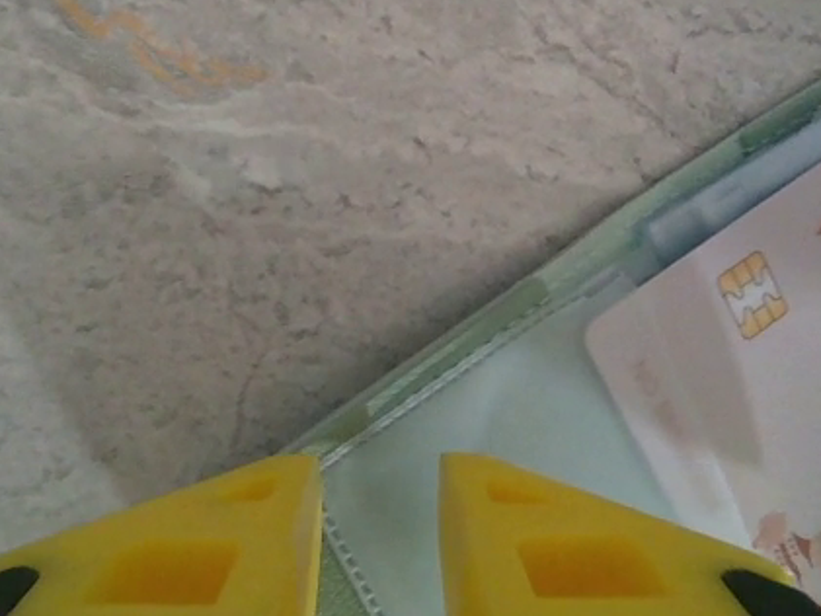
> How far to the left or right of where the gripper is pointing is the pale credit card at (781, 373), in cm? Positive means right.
+6.2
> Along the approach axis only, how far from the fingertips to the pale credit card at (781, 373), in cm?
2.6
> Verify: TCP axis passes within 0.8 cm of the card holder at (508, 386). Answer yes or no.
No
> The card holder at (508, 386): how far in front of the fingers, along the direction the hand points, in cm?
2.0
